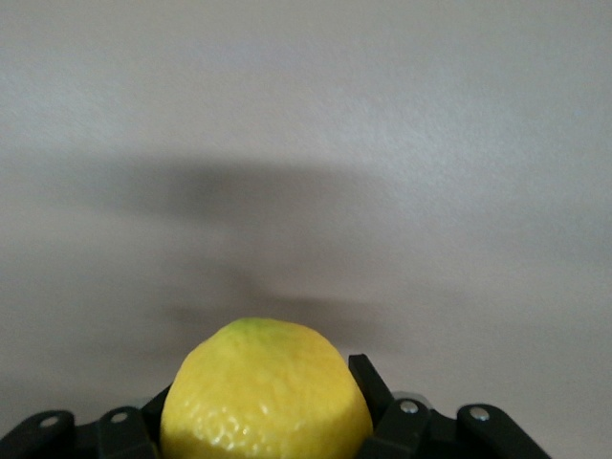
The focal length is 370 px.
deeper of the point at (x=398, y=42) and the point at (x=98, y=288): the point at (x=98, y=288)
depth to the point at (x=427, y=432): 10 centimetres
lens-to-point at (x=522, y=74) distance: 18 centimetres
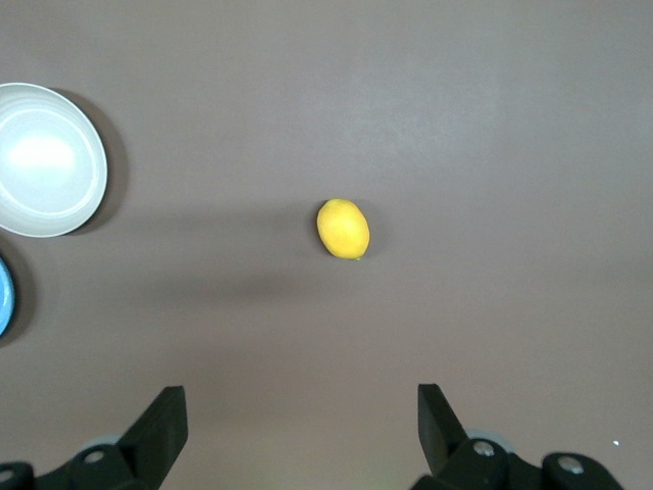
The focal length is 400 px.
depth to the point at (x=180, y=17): 50 centimetres
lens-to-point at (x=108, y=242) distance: 56 centimetres
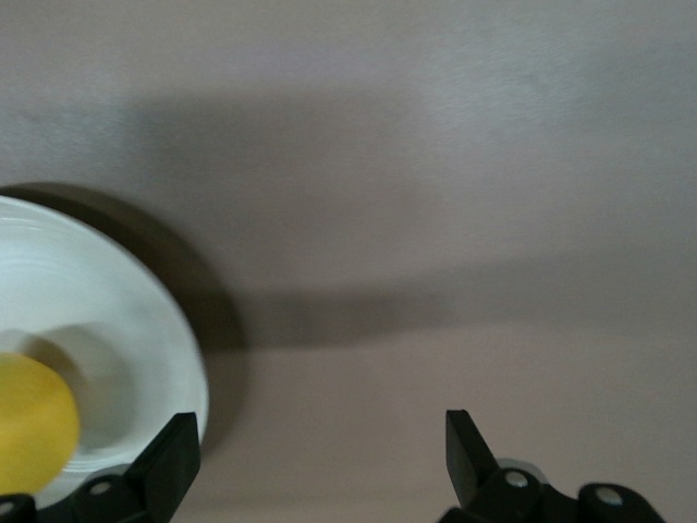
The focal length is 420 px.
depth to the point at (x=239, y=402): 25 centimetres
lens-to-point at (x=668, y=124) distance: 19 centimetres
